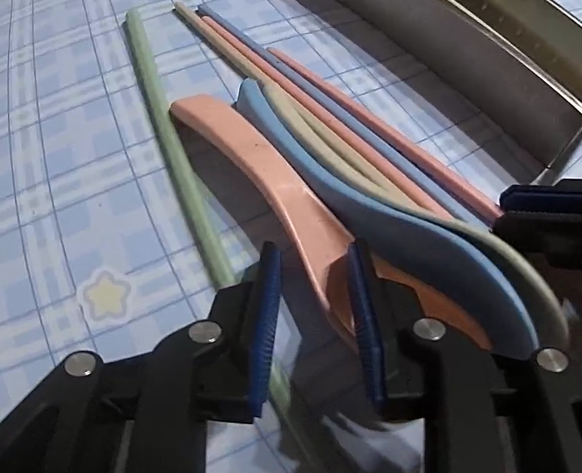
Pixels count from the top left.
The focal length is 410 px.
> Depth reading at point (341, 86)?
About 17.7 cm
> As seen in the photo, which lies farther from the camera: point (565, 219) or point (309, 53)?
Point (309, 53)
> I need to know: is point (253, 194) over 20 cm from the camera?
No
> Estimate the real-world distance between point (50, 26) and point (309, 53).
About 15.3 cm
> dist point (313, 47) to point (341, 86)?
About 3.0 cm
